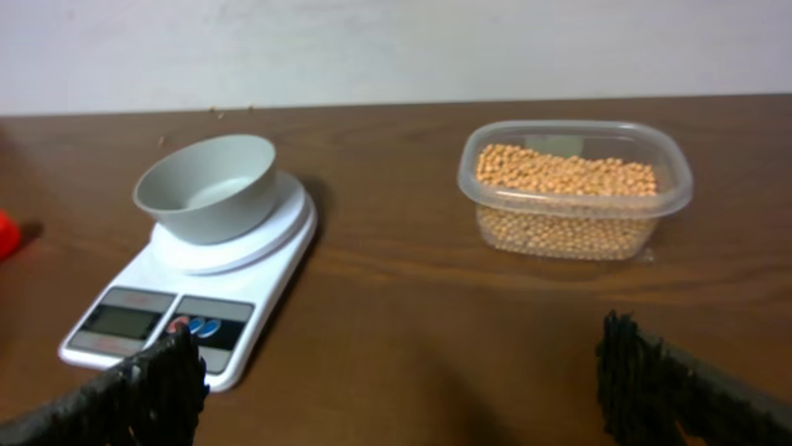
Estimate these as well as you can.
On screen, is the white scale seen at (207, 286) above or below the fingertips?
Above.

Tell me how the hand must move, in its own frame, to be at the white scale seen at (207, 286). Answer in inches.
5.9 to the left, 4.4 down, 7.9 forward

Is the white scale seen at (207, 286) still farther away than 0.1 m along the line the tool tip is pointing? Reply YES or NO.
YES.

